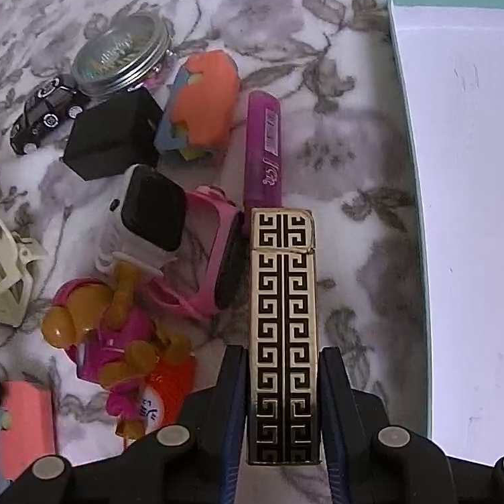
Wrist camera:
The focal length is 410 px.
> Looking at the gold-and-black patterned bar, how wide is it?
0.019 m
